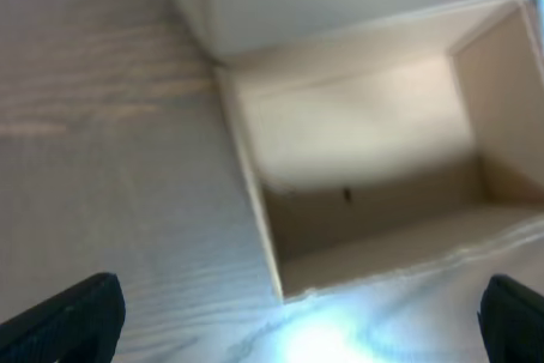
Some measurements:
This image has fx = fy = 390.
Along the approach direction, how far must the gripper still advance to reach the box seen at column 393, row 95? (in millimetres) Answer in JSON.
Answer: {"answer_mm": 245}
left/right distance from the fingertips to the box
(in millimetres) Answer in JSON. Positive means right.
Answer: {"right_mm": 80}
